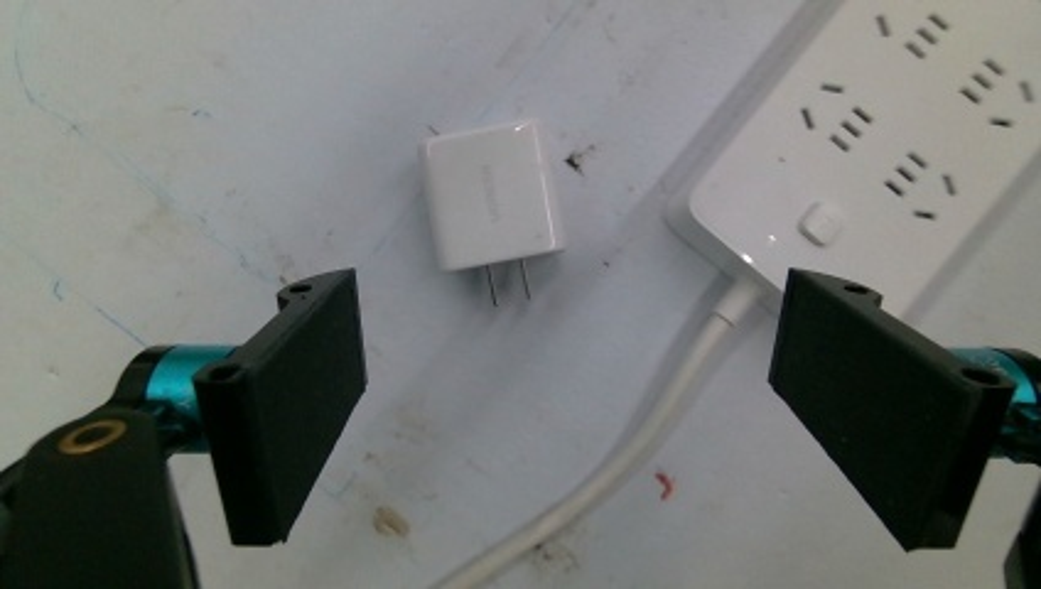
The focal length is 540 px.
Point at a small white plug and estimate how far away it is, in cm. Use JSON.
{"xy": [492, 192], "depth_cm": 18.9}
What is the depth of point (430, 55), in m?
0.21
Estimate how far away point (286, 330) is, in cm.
8.2
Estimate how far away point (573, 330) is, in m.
0.21
